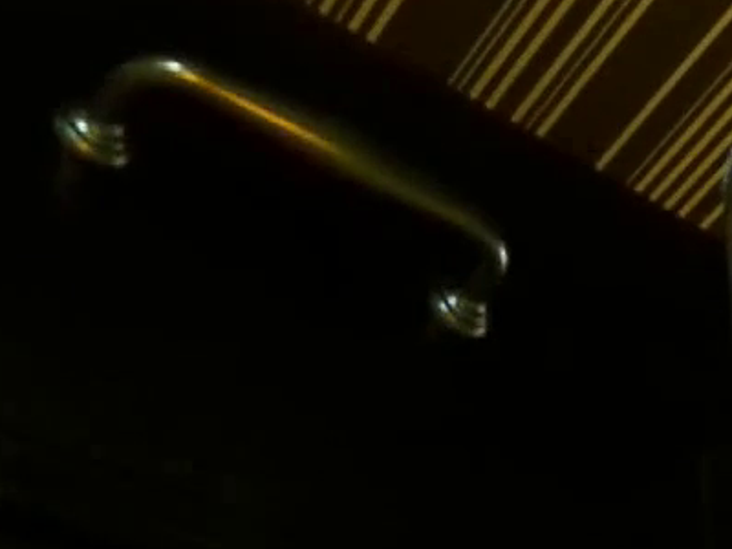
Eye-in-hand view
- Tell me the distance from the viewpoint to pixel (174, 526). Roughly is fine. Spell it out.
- twenty-eight centimetres
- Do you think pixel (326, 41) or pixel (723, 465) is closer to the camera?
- pixel (723, 465)
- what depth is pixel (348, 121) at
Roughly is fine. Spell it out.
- thirty-nine centimetres
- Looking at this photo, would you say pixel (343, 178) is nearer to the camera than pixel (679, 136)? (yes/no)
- yes
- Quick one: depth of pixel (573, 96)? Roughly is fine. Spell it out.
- sixty-four centimetres
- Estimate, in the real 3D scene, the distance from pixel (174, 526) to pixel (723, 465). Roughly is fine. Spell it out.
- sixteen centimetres
